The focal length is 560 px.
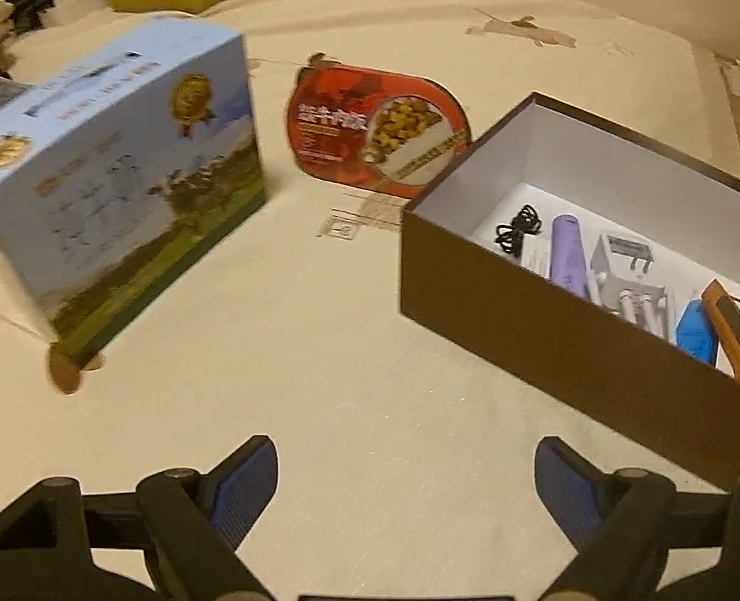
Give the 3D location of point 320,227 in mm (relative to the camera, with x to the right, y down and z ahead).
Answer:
(-52, -75, 572)

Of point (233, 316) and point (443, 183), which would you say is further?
point (233, 316)

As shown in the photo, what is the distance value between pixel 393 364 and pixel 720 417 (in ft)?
0.855

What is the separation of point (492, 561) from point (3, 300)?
1.783 feet

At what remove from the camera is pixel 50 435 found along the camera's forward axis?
415 mm

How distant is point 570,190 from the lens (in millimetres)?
578

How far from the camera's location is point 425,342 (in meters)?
0.473

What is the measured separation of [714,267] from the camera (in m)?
0.511

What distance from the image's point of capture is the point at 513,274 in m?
0.372

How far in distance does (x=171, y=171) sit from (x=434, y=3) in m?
0.763

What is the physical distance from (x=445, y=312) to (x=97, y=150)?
0.306 metres

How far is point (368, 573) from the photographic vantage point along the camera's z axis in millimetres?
347

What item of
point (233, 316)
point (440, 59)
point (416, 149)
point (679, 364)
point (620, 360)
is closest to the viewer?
point (679, 364)

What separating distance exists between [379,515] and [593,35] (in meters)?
0.941

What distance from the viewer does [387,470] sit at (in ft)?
1.304

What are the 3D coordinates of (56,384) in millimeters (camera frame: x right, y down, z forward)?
(-286, 74, 448)

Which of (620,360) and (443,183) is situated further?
(443,183)

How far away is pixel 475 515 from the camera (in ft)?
1.220

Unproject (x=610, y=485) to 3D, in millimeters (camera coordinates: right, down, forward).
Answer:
(45, 35, 95)

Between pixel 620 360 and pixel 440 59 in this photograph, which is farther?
pixel 440 59

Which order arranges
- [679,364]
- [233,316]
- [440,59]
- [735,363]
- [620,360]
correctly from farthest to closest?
[440,59] > [233,316] > [735,363] > [620,360] > [679,364]

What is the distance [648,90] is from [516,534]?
29.13 inches

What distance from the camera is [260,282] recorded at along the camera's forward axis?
1.712 ft
